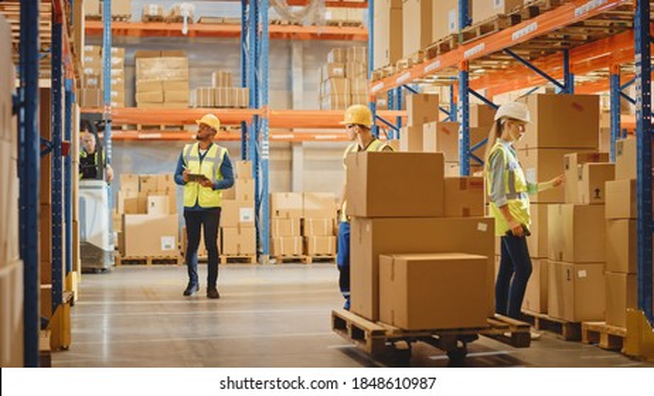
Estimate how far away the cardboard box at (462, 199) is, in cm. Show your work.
Edge pixels: (444, 196), (484, 196)
Actual size ~ 26.9 cm
Size in the image = 484 - 444 = 40 px
Focal length ~ 990 px
Distance from the camera = focal length * actual size / size in the image = 990 * 26.9 / 40 = 665.8 cm
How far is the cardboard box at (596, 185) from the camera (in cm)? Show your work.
Edge pixels: (596, 162), (596, 203)
Actual size ~ 30.5 cm
Size in the image = 203 - 162 = 41 px
Distance from the camera = focal length * actual size / size in the image = 990 * 30.5 / 41 = 736.5 cm
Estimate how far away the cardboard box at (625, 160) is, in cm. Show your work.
Edge pixels: (625, 138), (625, 179)
Actual size ~ 28.8 cm
Size in the image = 179 - 138 = 41 px
Distance from the camera = focal length * actual size / size in the image = 990 * 28.8 / 41 = 695.4 cm
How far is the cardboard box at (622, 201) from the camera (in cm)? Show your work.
Edge pixels: (620, 179), (620, 218)
Actual size ~ 27.2 cm
Size in the image = 218 - 179 = 39 px
Distance from the camera = focal length * actual size / size in the image = 990 * 27.2 / 39 = 690.5 cm
